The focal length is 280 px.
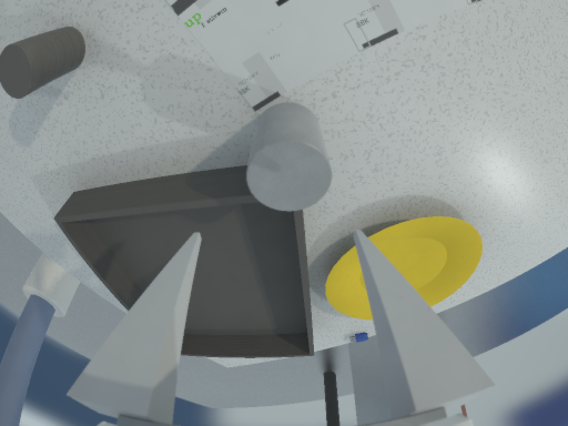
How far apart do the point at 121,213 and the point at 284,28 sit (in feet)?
0.543

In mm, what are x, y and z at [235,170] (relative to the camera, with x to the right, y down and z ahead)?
(-34, -30, 199)

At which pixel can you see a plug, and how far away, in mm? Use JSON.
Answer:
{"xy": [359, 337], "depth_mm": 380}

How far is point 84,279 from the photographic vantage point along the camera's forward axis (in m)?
0.308

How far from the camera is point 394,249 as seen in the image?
25.7cm

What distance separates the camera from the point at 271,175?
142 mm

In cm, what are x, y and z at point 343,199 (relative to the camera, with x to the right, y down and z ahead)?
(4.7, -1.1, 22.3)

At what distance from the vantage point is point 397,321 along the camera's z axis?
8.4cm

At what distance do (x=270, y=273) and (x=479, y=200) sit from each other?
219mm

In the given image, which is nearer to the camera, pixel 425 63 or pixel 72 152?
pixel 425 63

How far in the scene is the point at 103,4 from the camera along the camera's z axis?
0.119 metres

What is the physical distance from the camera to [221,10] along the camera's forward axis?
131 millimetres

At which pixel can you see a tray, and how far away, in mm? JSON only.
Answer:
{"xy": [231, 263], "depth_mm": 271}

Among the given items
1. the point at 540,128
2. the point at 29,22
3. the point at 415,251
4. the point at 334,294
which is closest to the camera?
the point at 29,22

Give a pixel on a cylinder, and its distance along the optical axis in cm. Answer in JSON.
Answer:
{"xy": [288, 159], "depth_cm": 13.5}

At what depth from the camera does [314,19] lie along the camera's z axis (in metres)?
0.136

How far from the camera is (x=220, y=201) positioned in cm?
17.6

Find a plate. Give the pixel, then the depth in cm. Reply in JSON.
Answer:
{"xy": [417, 256], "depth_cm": 26.6}

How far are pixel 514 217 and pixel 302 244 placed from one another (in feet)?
0.789

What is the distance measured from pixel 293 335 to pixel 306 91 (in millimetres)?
323

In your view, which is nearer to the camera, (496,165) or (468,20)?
(468,20)
